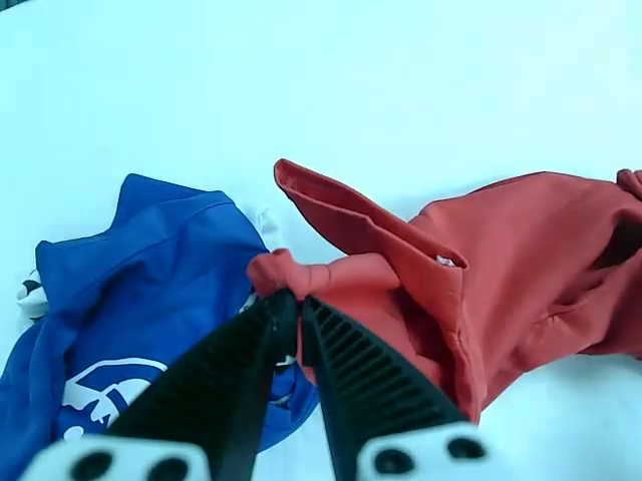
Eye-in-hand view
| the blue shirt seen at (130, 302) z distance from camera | 11.8 in |
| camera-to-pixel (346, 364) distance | 4.0 in |
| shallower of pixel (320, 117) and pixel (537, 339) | pixel (537, 339) |
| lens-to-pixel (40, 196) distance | 14.5 in |
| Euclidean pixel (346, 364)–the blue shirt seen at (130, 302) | 9.4 in |
